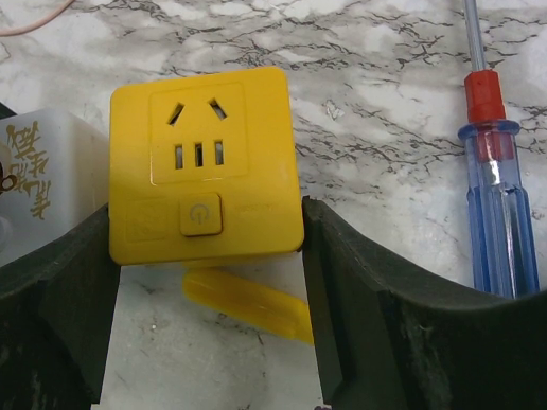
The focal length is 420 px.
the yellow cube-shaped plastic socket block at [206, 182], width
Around 5.8 centimetres

